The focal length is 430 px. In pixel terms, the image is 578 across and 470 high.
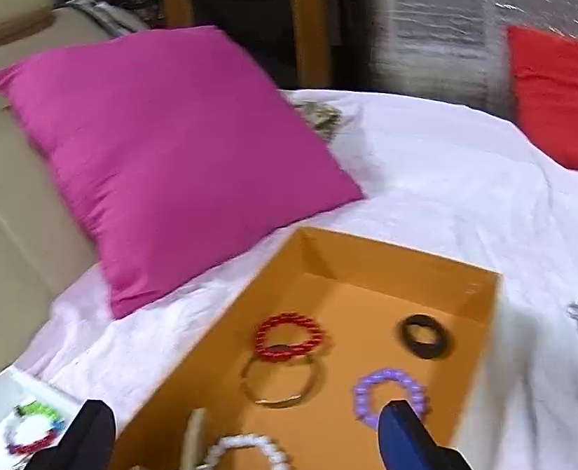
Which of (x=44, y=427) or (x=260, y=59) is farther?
(x=260, y=59)

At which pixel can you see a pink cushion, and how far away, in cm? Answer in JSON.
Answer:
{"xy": [167, 150], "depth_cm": 44.0}

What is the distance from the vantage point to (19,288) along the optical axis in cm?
39.1

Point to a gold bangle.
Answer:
(281,384)

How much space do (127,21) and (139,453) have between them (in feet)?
2.935

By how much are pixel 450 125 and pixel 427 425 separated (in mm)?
582

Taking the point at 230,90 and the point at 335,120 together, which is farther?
the point at 335,120

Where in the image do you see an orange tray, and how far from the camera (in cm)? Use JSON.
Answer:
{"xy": [384, 262], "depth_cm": 38.3}

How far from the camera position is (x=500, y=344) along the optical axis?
0.338 metres

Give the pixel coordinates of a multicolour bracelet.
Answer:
(32, 433)

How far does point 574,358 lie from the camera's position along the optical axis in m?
0.324

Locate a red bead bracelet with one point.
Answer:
[290,337]

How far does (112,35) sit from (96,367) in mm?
704

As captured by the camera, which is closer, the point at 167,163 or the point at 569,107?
the point at 167,163

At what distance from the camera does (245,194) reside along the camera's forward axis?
0.487 meters

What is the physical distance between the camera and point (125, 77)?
454 mm

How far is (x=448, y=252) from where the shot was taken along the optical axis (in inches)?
18.70

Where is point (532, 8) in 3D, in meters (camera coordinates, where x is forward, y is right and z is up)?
(0.867, 0.630, 0.598)

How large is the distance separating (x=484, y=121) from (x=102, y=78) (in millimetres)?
648

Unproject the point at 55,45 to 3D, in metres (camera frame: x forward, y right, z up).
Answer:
(0.634, -0.398, 0.353)

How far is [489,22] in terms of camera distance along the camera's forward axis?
93.7 cm

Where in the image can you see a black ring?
(424, 337)

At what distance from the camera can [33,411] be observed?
0.311 m
